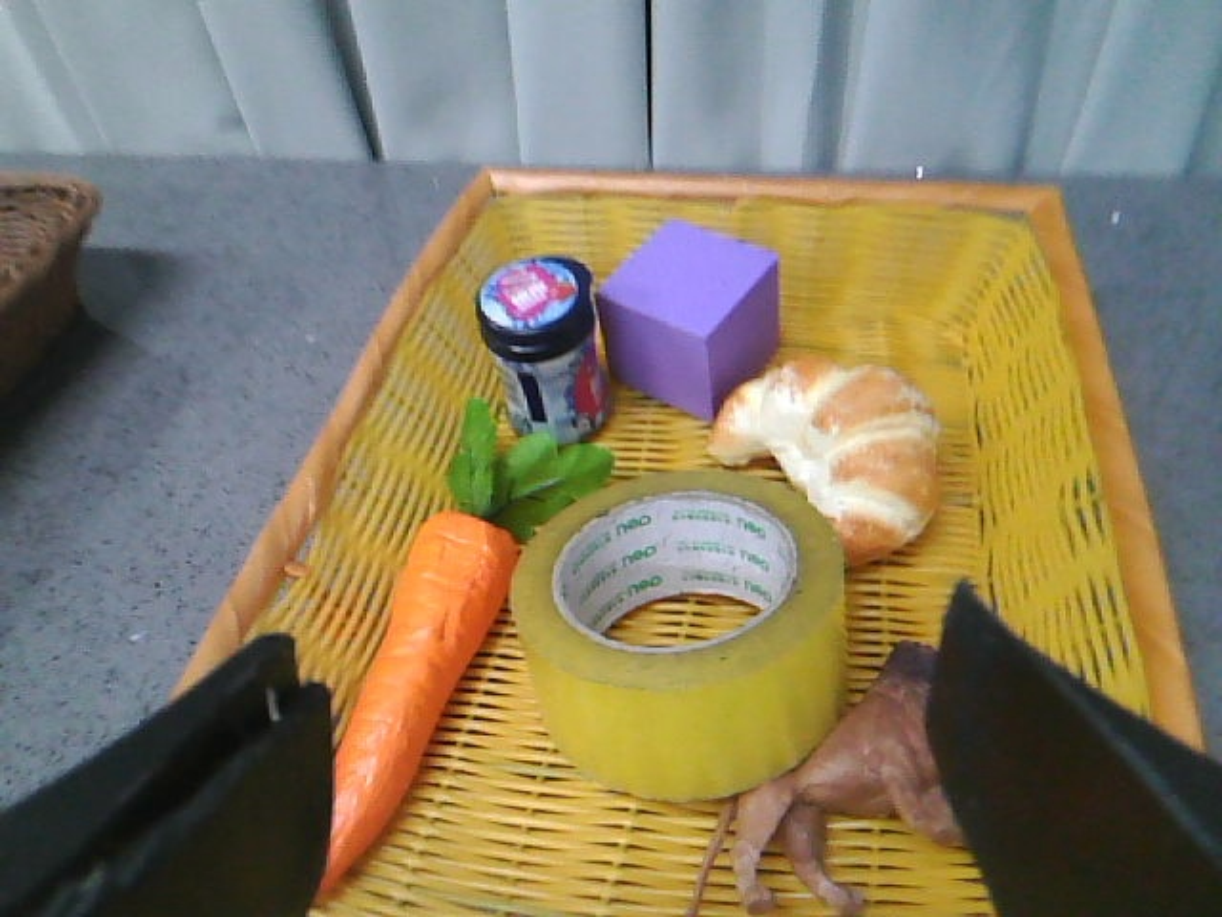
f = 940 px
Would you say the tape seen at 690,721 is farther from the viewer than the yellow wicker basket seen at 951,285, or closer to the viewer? Closer.
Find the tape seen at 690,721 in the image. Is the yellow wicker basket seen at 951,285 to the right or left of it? Right.
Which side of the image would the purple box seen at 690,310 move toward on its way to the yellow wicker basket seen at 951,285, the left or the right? Right.
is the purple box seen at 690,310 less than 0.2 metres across Yes.
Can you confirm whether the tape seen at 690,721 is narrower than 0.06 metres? No.
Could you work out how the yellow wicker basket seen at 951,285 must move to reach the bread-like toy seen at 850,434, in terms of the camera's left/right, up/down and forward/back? Left 0.072 metres, then down 0.073 metres, then back 0.089 metres.
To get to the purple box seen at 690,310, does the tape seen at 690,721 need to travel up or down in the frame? Up.
